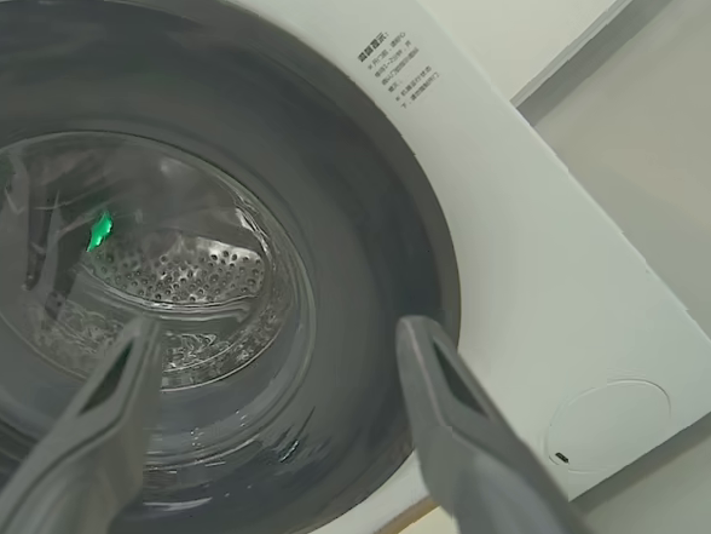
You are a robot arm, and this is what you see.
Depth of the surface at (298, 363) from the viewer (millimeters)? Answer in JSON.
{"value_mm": 459}
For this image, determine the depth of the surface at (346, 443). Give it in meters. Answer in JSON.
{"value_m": 0.448}
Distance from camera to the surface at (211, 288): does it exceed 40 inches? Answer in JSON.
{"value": false}
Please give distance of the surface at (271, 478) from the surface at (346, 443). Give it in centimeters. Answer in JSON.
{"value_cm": 7.0}
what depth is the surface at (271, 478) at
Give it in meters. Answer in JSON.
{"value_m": 0.463}
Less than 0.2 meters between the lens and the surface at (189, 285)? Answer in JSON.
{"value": false}
